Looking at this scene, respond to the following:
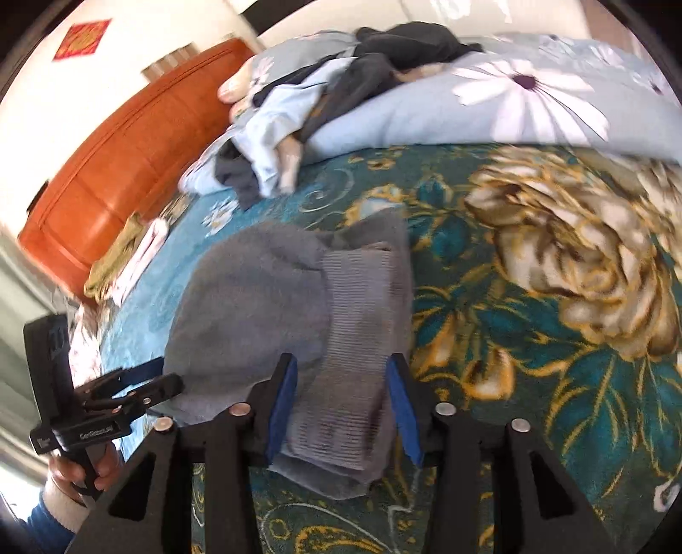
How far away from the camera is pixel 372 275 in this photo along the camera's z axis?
15.8cm

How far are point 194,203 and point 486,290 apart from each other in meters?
0.823

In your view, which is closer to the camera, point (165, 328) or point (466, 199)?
point (466, 199)

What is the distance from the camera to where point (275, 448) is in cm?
6.9

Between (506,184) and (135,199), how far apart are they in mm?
1349

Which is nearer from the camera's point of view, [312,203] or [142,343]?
[312,203]

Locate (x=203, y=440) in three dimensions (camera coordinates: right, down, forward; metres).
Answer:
(-0.042, 0.045, 0.063)

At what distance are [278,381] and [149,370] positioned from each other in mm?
220

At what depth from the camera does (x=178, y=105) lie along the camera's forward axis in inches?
34.87

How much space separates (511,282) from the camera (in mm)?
145

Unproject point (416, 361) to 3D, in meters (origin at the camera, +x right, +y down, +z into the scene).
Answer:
(0.047, 0.042, 0.150)

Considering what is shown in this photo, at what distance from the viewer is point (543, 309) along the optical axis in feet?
0.407

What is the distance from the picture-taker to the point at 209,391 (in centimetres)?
16.5

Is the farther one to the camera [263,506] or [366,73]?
[366,73]

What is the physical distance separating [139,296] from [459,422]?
0.700 meters

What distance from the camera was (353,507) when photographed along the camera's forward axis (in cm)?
11.2

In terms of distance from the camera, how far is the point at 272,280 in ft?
0.593

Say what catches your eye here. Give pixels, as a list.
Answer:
- red wall hanging (81, 41)
- orange headboard (127, 157)
